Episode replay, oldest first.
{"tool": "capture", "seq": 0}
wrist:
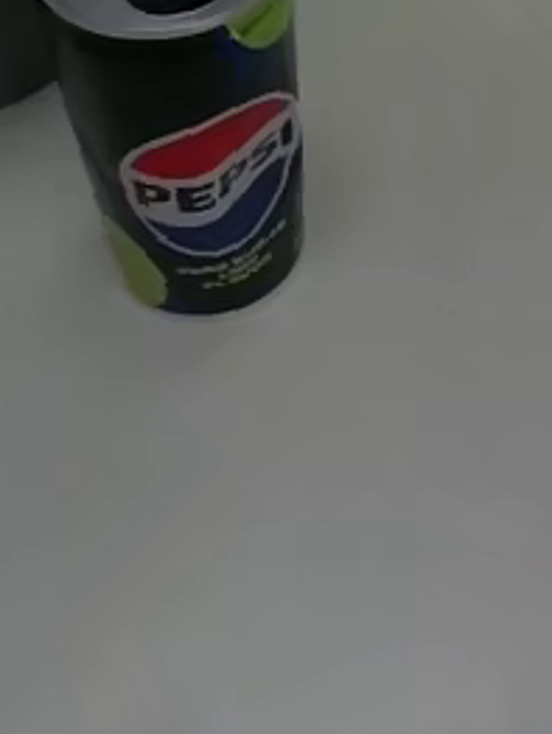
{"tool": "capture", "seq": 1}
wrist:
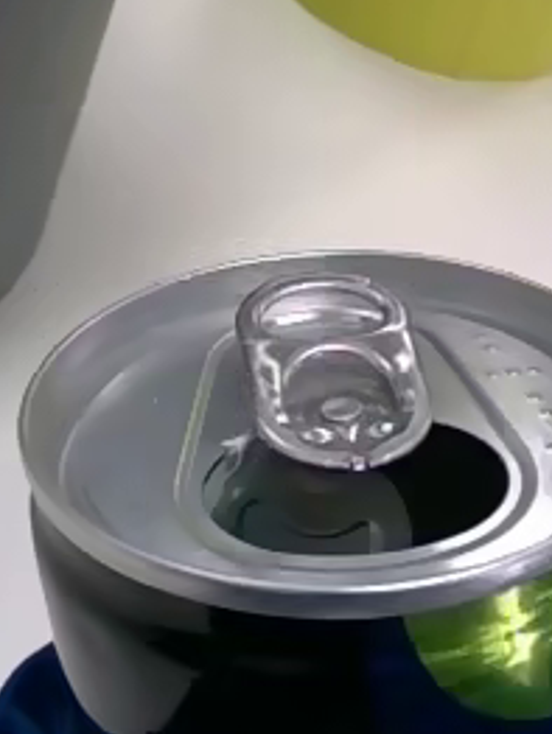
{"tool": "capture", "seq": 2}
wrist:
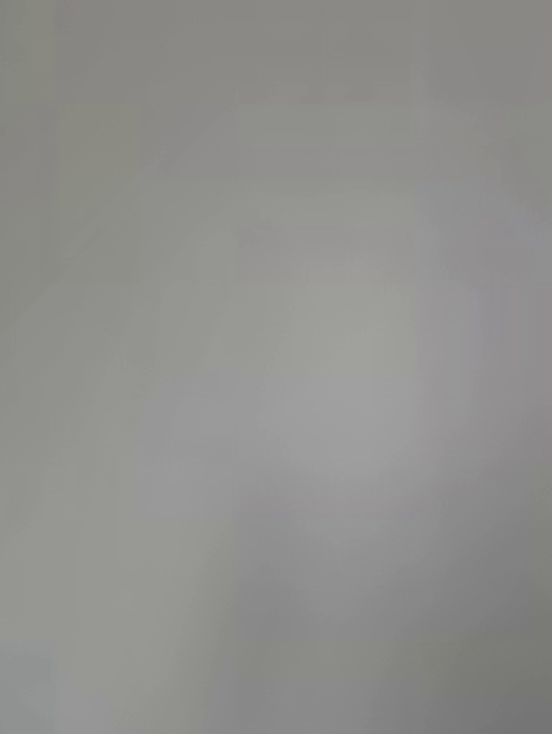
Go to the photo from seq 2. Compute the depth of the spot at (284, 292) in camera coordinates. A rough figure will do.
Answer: 35 cm
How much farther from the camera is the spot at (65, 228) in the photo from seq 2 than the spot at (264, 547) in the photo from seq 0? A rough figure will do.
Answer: 10 cm
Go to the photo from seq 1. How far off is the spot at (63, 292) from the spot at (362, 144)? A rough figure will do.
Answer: 13 cm
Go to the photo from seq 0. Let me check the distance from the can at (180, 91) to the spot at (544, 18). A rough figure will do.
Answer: 17 cm
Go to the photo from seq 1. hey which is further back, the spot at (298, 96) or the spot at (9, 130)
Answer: the spot at (298, 96)
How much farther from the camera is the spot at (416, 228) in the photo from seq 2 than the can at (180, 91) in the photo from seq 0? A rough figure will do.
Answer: 13 cm
